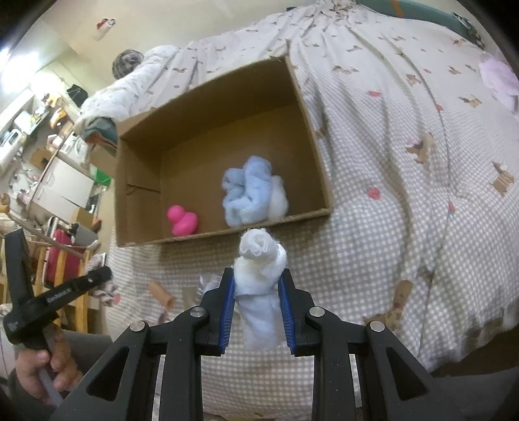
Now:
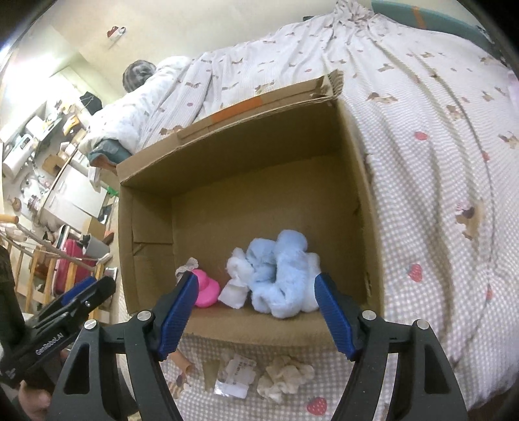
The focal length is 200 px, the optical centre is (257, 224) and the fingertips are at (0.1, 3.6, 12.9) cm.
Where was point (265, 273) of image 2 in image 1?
[236, 192]
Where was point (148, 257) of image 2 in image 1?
[139, 199]
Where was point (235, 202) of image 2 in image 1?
[213, 149]
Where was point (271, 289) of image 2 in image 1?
[240, 199]
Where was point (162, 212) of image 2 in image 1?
[153, 166]
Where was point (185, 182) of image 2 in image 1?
[173, 135]
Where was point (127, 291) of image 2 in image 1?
[119, 225]
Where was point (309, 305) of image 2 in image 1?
[273, 214]
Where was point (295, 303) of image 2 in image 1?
[261, 203]
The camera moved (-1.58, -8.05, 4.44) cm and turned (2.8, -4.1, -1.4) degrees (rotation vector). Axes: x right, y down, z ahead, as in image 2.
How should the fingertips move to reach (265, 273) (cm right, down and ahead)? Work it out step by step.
Same point in image 1: (236, 192)
Lens distortion: small
Without the rotation = (236, 192) rotated by (-2.8, 4.1, 1.4) degrees = (251, 202)
Parallax in y = 202 - 273 = -71 px
Pixels from centre = 202 - 224 = -22 px
Depth = (focal length × move down - pixels from centre × move ahead) / parallax = (200 × (-8.05) - (-22) × 4.44) / (-71) = (-1610 - (-97.68)) / (-71) = -1512.32 / (-71) = 21.3 cm
Right of the camera = (x - centre x) × depth / focal length = (265 - 257) × 21.3 / 200 = 0.9 cm
Down from the camera = (y - centre y) × depth / focal length = (273 - 224) × 21.3 / 200 = 5.2 cm
Offset = (right, down, depth) - fingertips = (0.9, 5.2, 21.3) - (0.1, 3.6, 12.9) = (0.8, 1.6, 8.4) cm
Would closing now pinch that exact spot? no
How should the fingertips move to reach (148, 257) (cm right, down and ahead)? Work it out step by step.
Same point in image 1: (139, 199)
Lens distortion: too large to triangulate
Depth by eye ≈ 26.0 cm
Right of the camera ≈ -16.1 cm
Down from the camera ≈ 4.9 cm
Offset = (right, down, depth) - fingertips = (-16.1, 4.9, 26.0) - (0.1, 3.6, 12.9) = (-16.2, 1.3, 13.1) cm
Would closing now pinch that exact spot? no
